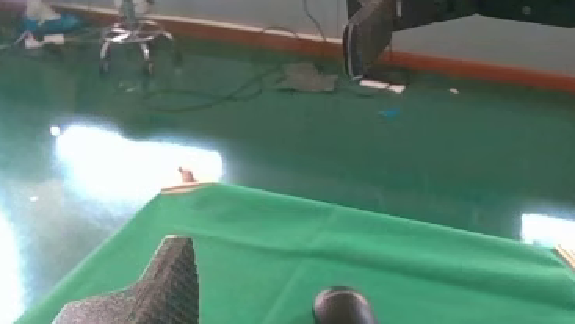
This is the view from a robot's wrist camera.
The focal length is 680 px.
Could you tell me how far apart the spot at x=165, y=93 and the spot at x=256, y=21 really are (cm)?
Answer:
67.4 centimetres
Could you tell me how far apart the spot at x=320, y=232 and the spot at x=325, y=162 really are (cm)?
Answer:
188.9 centimetres
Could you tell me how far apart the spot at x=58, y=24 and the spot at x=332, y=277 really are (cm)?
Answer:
367.6 centimetres
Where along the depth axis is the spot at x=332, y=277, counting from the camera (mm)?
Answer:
815 millimetres
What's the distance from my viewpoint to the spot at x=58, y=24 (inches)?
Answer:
162.2 inches
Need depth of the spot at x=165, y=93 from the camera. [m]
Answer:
3.447 metres
